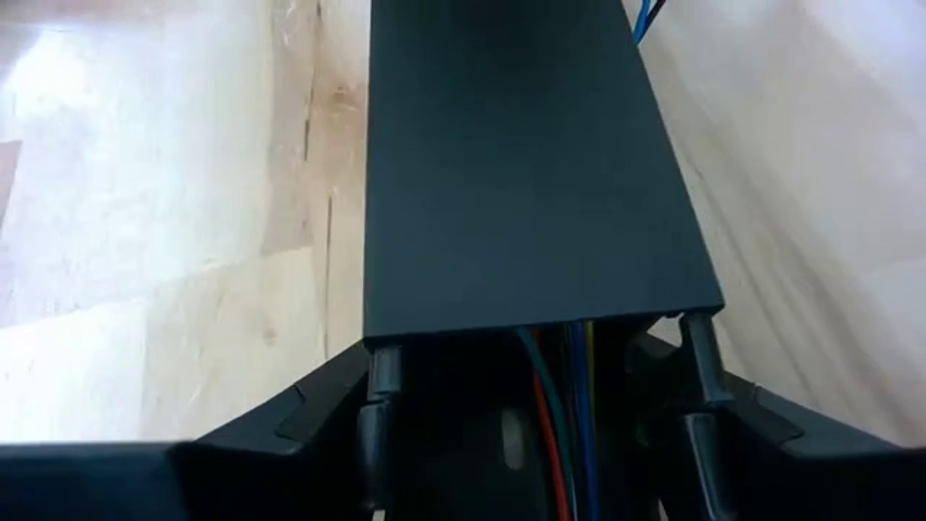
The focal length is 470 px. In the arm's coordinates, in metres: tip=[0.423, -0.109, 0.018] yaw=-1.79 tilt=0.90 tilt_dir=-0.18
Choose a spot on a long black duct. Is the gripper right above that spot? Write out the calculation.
Long black duct: at (523, 172)
Spot straight below the gripper: (510, 346)
Gap right in the image: about 0.002 m
Gap up in the image: about 0.016 m
Image right, in the arm's axes = (cos(yaw), sin(yaw)) = (cos(-1.79), sin(-1.79)) = (-0.217, -0.976)
Image up, in the arm's axes = (-sin(yaw), cos(yaw)) = (0.976, -0.217)
Move = gap right * image right + gap up * image up = 0.002 * (-0.217, -0.976) + 0.016 * (0.976, -0.217) = (0.015, -0.005) m
Goal = tip + move = (0.423, -0.109) + (0.015, -0.005) = (0.438, -0.114) m
Distance to move = sqrt(0.015^2 + (-0.005)^2) = 0.016 m
Lined up (within 0.02 m)? 0.016 < 0.02, so yes
